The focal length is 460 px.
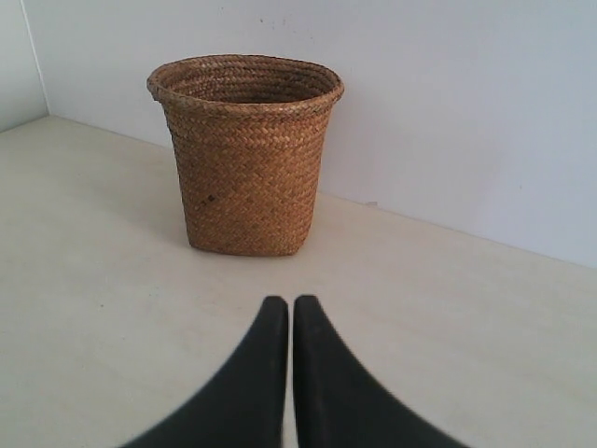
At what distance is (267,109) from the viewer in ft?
1.709

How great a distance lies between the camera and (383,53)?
2.151 ft

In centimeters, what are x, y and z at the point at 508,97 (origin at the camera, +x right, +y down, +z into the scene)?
(27.7, -13.8, 60.6)

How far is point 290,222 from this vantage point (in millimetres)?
641

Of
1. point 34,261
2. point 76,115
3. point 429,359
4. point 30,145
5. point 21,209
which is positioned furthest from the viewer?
point 76,115

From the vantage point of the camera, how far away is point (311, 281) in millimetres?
627

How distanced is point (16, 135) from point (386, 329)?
908mm

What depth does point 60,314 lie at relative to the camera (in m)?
0.560

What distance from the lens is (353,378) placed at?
0.257 feet

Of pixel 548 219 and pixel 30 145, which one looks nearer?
pixel 548 219

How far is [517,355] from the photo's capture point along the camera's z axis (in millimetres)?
528

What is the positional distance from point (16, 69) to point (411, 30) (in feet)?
2.844

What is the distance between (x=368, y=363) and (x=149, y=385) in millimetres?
234

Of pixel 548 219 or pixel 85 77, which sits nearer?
pixel 548 219

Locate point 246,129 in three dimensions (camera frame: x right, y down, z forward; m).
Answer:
(-0.058, -0.086, 0.536)

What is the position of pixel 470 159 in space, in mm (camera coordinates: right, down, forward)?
(252, -64, 670)

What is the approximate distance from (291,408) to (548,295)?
618mm

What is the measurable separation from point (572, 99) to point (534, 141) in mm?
68

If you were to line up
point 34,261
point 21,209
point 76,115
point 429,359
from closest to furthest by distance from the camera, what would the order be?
point 429,359, point 34,261, point 21,209, point 76,115

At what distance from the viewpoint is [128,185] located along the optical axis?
32.97 inches

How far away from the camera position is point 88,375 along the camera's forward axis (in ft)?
1.590

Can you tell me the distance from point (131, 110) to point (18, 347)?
1.897 ft
